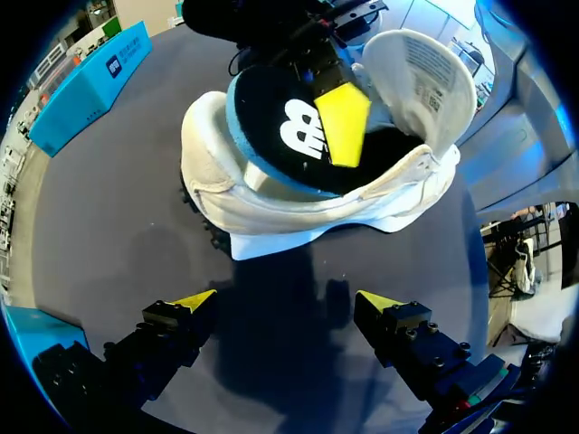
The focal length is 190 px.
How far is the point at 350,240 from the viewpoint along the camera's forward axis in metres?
0.177

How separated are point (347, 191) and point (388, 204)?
56 millimetres

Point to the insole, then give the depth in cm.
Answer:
(281, 136), 6.8 cm

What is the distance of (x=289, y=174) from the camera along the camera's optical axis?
70 millimetres

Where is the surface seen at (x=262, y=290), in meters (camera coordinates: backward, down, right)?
(-0.159, 0.061, -0.022)

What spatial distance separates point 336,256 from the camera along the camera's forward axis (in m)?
0.172

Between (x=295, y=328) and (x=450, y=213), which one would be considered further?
(x=450, y=213)

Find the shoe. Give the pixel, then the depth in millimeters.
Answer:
[272,208], 87 millimeters

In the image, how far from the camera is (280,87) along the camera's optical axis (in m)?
0.071

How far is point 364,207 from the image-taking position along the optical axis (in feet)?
0.316

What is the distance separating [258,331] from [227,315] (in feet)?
0.101

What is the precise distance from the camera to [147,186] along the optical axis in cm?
17.6

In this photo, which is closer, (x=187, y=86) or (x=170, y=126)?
(x=170, y=126)

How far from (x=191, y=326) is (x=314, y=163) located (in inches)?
3.46

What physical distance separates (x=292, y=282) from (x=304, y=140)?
124 mm

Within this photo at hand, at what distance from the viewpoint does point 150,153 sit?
0.617ft

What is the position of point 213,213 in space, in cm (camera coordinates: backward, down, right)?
(-9.1, -0.4, -3.7)

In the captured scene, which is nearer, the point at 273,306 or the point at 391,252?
the point at 273,306

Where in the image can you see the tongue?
[421, 81]

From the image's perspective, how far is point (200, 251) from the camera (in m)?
0.163
